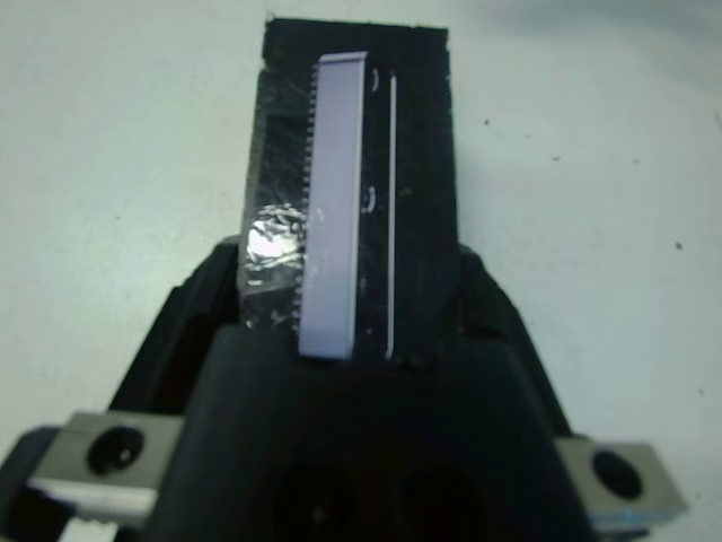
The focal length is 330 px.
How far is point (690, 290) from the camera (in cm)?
13.8
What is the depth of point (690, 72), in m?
0.177
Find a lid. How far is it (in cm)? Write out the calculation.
Position in the image: (339, 226)
Opposite edges: (247, 186), (454, 199)
Apparent span = sqrt((454 - 247)**2 + (199 - 186)**2) = 207 px
Physical span ~ 5.7 cm
Depth = focal length * physical span / apparent span = 330 * 5.7 / 207 = 9.1 cm
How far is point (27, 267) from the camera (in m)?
0.125
